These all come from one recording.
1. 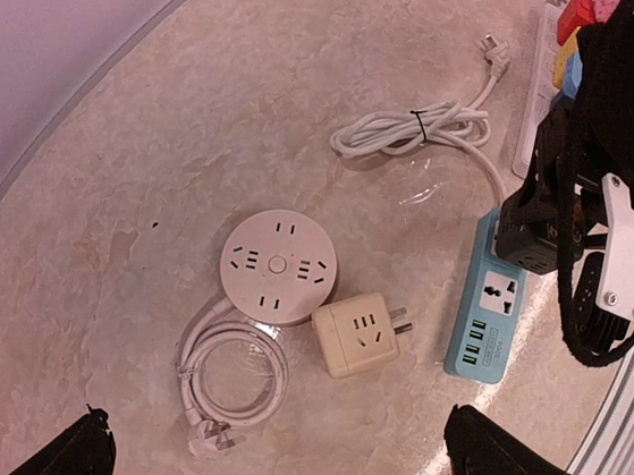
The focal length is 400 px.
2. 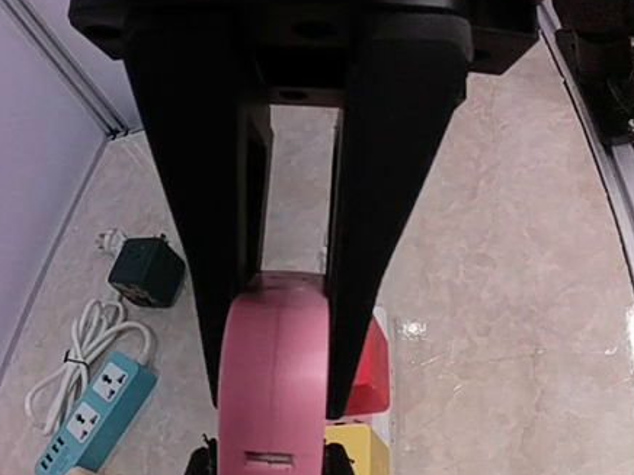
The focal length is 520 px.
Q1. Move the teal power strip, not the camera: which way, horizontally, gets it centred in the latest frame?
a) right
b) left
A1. a

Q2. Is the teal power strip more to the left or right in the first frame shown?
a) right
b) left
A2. a

